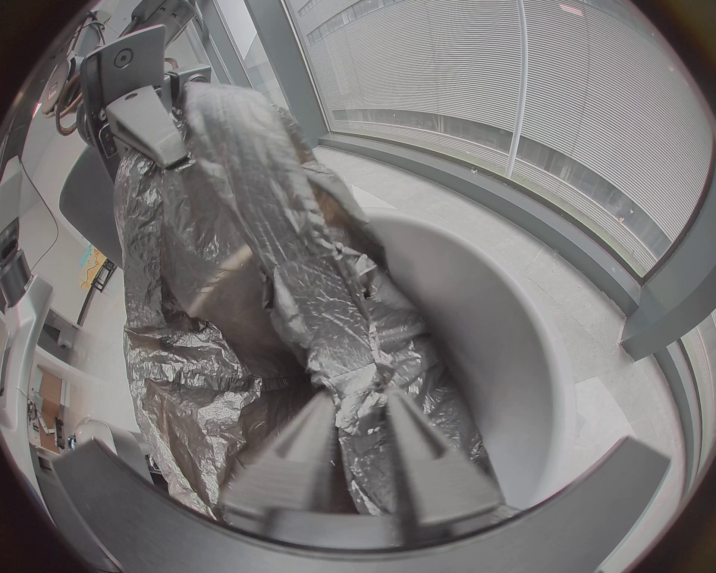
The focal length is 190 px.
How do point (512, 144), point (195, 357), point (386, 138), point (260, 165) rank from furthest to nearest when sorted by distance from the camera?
point (386, 138) > point (512, 144) > point (195, 357) > point (260, 165)

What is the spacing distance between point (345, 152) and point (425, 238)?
0.910 metres

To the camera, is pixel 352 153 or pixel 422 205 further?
pixel 352 153

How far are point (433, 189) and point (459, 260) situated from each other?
50.4 centimetres

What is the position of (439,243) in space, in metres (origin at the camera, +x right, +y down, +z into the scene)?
(0.048, -0.026, 0.107)

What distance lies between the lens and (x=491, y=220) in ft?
1.291

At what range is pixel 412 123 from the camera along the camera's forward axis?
500 millimetres

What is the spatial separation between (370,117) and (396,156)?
252 millimetres

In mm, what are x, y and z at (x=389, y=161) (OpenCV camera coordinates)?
(115, -458, 619)

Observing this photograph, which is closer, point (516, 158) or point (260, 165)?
point (260, 165)

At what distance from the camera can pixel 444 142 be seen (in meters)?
0.465

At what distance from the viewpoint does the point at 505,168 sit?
0.365m

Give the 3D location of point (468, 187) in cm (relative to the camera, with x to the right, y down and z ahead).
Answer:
(29.3, -26.3, 42.9)

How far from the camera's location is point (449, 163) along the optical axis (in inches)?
18.81

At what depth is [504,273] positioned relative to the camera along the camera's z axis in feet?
0.262

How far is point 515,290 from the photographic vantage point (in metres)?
0.075

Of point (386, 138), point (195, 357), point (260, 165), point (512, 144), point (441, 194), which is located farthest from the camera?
point (386, 138)

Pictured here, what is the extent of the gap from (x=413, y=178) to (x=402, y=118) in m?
0.232

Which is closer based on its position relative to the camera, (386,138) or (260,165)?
(260,165)

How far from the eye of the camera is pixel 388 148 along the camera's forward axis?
0.615 meters

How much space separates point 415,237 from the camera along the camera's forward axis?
4.57 inches

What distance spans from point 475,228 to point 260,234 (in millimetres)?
460
